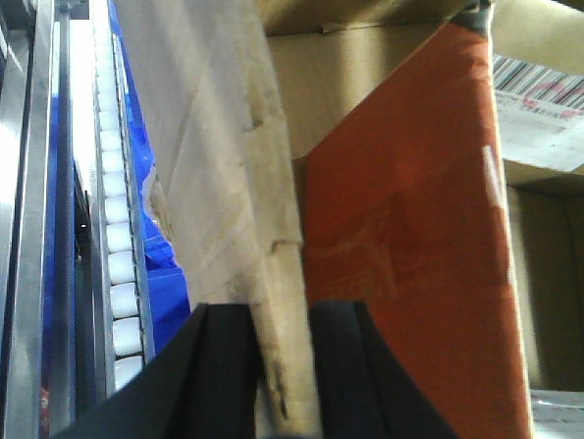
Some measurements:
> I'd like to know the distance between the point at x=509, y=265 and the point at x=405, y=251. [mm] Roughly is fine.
about 47 mm
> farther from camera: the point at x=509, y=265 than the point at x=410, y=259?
no
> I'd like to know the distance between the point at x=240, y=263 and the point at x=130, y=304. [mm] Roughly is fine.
about 375 mm
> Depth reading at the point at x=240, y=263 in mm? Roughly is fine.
about 99 mm
